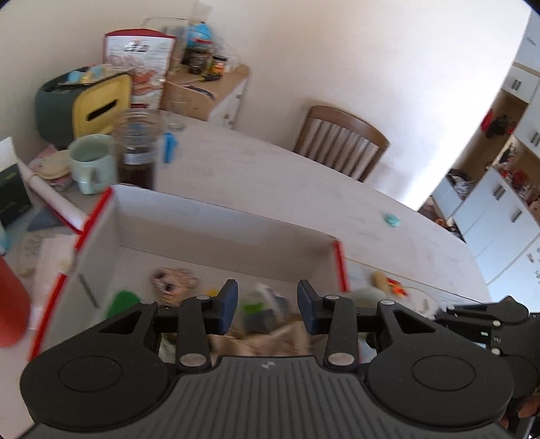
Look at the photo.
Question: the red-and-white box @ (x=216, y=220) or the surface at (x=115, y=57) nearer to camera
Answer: Of the red-and-white box @ (x=216, y=220) and the surface at (x=115, y=57), nearest the camera position is the red-and-white box @ (x=216, y=220).

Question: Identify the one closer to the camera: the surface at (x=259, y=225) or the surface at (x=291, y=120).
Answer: Of the two, the surface at (x=259, y=225) and the surface at (x=291, y=120), the one nearest the camera is the surface at (x=259, y=225).

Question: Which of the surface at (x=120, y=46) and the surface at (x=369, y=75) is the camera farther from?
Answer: Of the surface at (x=120, y=46) and the surface at (x=369, y=75), the one sitting further away is the surface at (x=369, y=75).

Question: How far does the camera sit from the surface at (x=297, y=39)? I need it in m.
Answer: The camera is separated from the surface at (x=297, y=39) by 0.911 metres.

